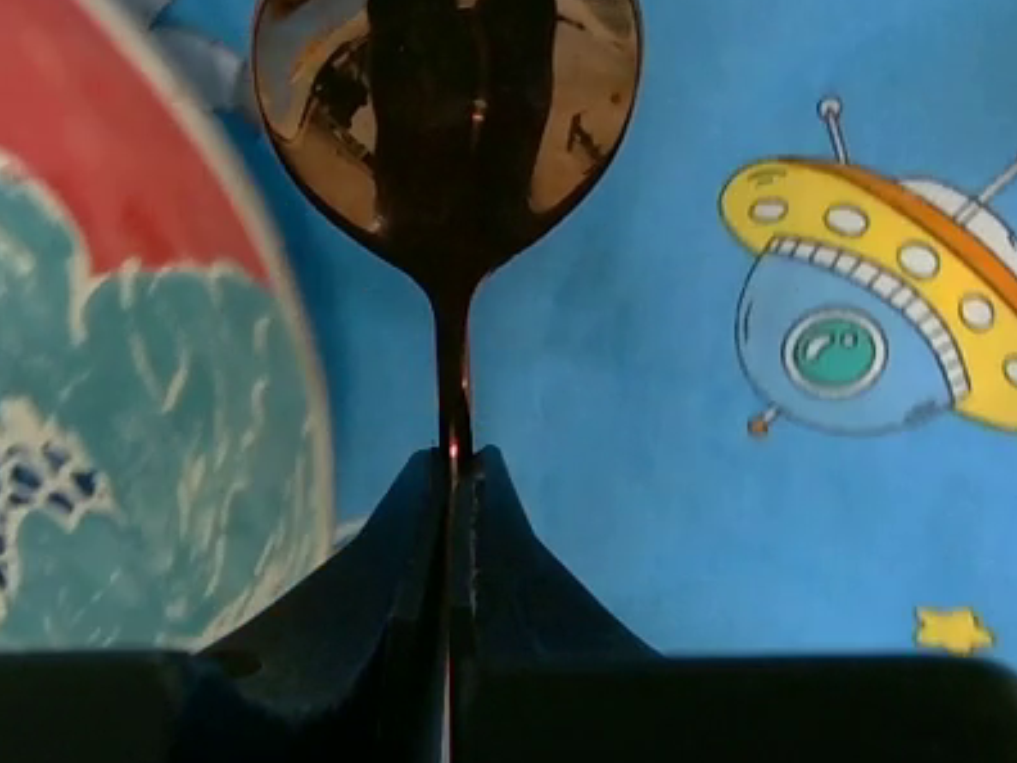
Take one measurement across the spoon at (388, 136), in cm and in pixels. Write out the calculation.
True size ≈ 4.1 cm
Opposite edges: (252, 71), (560, 219)
Size in pixels = √((560 - 252)² + (219 - 71)²) = 342 px
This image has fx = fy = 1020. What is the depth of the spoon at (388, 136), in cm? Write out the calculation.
Distance = focal length · true size / size in pixels = 1020 · 4.1 / 342 = 12.2 cm
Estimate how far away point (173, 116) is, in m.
0.14
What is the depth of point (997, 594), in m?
0.17
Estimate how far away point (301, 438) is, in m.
0.16
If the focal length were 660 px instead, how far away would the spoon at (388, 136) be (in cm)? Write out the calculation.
Distance = focal length · true size / size in pixels = 660 · 4.1 / 342 = 7.9 cm
